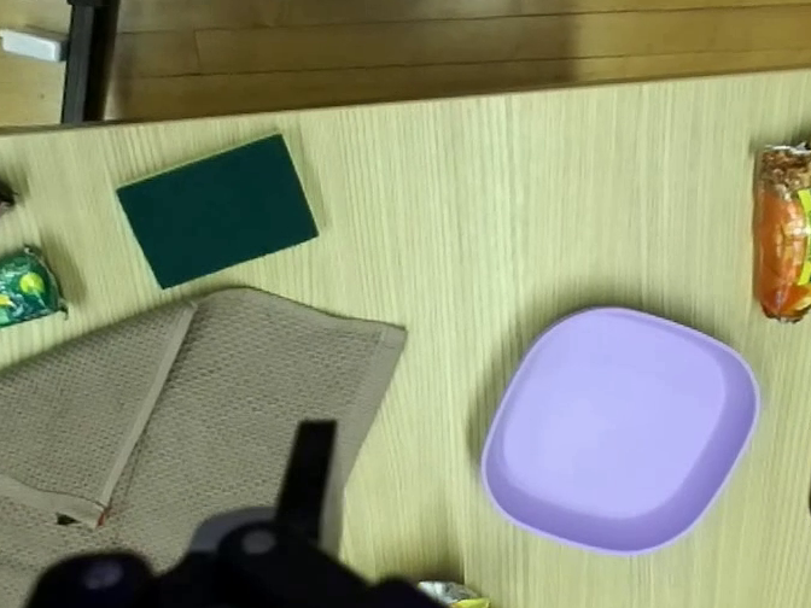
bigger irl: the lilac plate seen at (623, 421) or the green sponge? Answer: lilac plate
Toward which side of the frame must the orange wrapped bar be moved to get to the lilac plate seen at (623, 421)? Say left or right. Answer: left
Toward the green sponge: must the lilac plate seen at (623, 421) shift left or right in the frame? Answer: left
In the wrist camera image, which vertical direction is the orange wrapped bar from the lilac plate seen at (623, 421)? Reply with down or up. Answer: up
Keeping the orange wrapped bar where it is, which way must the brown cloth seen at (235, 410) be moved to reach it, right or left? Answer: right
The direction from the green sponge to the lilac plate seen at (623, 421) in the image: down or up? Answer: down
